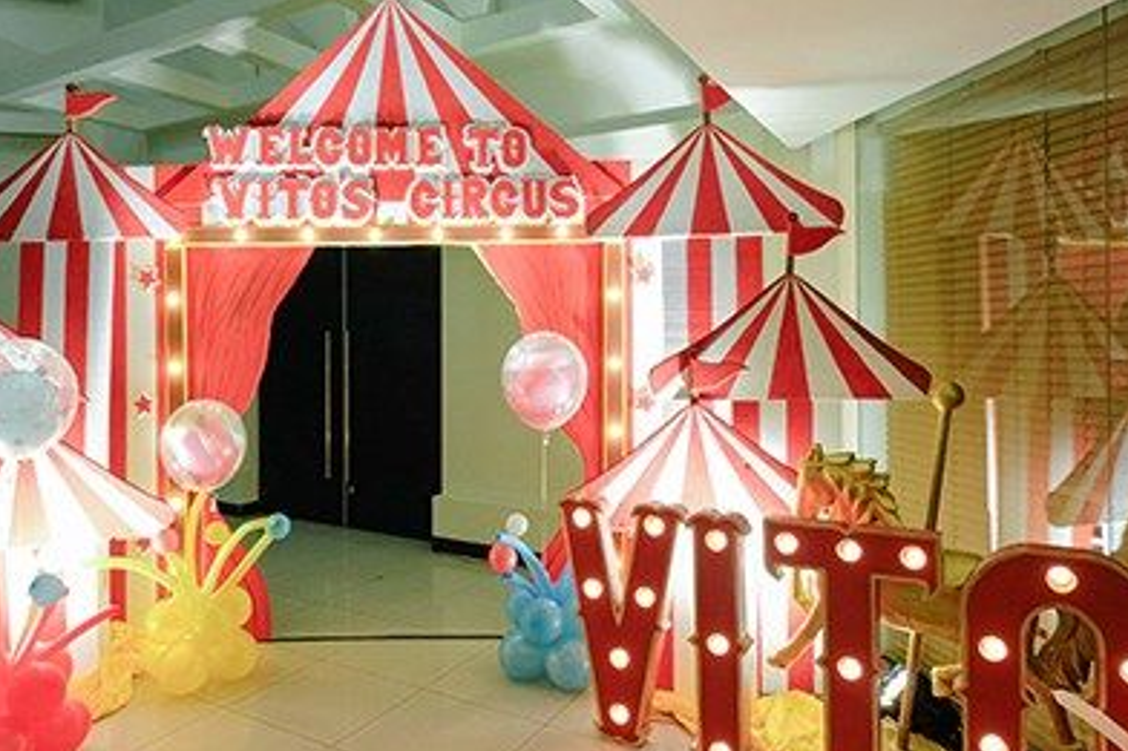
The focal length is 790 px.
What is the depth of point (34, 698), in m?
2.84
